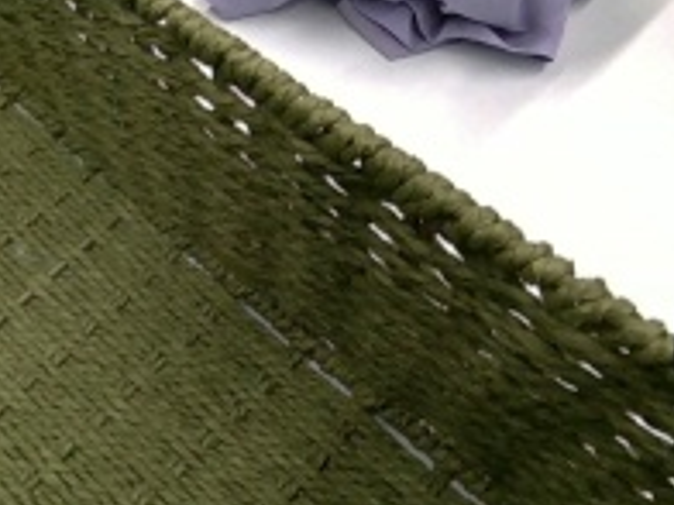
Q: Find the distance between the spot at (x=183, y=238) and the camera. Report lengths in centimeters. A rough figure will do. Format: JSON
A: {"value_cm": 25}
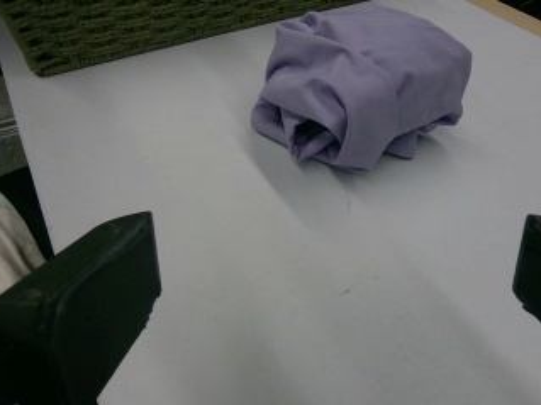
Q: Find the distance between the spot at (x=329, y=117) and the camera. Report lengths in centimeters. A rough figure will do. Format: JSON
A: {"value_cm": 20}
